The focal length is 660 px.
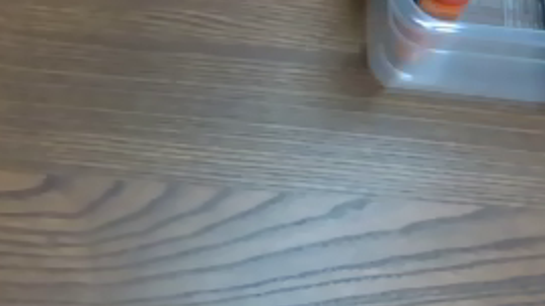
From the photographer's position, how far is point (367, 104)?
0.403 metres

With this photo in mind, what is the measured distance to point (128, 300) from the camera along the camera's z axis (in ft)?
1.172

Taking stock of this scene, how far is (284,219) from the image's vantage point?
37.9 cm

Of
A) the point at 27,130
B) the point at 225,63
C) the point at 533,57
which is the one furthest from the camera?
the point at 225,63

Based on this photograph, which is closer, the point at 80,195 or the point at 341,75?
the point at 80,195

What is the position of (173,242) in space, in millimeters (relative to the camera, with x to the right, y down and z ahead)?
(-56, 49, 368)

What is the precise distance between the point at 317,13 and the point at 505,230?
17.3cm

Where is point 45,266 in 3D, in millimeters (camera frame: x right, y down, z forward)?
(-124, 62, 357)

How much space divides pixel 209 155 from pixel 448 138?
0.144 meters

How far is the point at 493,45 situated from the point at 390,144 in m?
0.092

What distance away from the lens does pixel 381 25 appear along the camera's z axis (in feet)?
1.323

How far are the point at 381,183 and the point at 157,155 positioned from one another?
132 millimetres

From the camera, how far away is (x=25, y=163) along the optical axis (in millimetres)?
371

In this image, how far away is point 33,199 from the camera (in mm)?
366

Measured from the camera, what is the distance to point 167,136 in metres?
0.384

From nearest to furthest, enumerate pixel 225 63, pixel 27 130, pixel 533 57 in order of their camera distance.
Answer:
pixel 533 57 < pixel 27 130 < pixel 225 63

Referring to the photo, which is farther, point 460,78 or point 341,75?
point 341,75

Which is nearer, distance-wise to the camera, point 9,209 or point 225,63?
point 9,209

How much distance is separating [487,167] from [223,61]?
6.71 inches

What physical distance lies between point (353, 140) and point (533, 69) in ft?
0.354

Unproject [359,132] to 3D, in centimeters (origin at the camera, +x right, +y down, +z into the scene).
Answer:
(5.2, -1.3, 39.8)

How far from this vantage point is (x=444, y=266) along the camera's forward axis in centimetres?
38.1

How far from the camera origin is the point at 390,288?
37.5 centimetres
